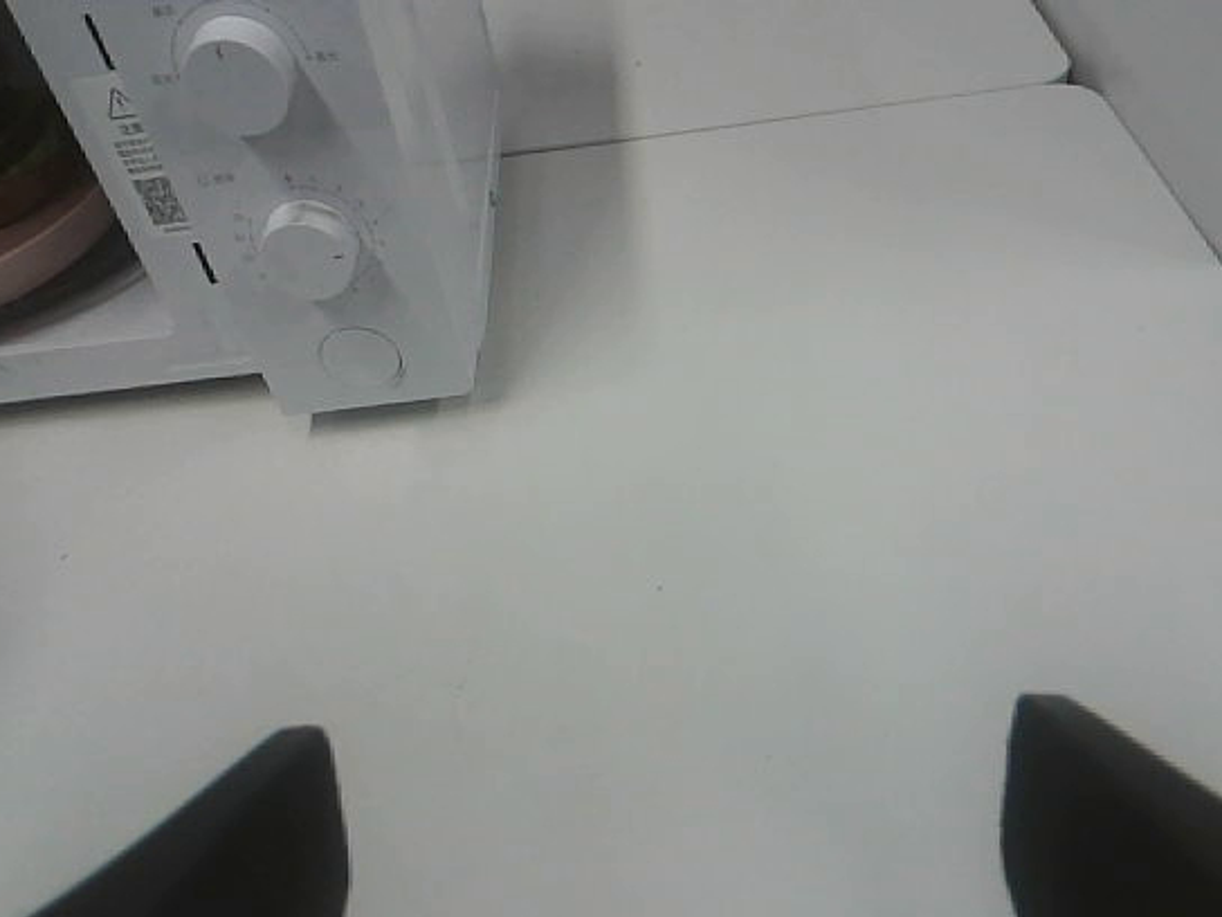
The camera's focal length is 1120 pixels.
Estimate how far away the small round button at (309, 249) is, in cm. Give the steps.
Physical size ≈ 3.8 cm
Edge pixels: (291, 292), (328, 208)
Apparent size = √((328 − 291)² + (292 − 208)²) = 92 px
Distance from the camera = focal length × physical size / apparent size = 1120 × 3.8 / 92 = 46.3 cm
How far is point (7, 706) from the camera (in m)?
0.431
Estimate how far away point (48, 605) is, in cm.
46.1
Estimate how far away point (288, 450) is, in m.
0.510
